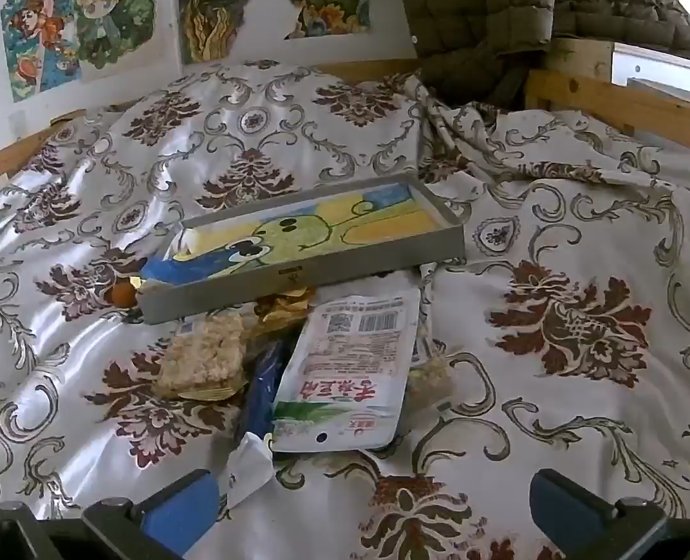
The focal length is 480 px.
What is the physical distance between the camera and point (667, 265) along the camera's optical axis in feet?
1.233

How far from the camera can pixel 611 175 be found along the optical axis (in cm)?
47.3

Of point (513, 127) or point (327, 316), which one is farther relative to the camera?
point (513, 127)

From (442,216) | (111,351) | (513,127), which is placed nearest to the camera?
(111,351)

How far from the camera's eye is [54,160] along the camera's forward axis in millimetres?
930

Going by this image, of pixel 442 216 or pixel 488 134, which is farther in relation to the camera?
pixel 488 134

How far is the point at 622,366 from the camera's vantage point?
33.8cm

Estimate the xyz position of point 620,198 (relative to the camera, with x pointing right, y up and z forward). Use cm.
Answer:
(29.5, 9.9, 45.9)

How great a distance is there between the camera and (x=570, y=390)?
328 millimetres

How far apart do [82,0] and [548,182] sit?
1.354 meters

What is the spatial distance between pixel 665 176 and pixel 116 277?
0.684 m

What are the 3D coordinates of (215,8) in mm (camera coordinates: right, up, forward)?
(-369, 781, 1175)

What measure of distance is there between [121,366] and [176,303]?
94mm

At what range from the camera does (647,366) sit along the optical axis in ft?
1.060

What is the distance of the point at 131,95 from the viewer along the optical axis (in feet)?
4.081

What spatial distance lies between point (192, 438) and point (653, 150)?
1.954ft

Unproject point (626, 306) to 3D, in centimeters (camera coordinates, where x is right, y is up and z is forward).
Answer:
(25.7, -1.6, 38.8)

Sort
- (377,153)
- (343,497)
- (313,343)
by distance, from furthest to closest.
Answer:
(377,153) → (313,343) → (343,497)

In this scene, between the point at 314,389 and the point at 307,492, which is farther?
the point at 314,389

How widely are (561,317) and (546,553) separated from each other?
0.227 metres

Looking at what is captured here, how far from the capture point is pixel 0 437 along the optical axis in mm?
294

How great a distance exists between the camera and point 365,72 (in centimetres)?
126.0

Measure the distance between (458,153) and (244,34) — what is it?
813 millimetres
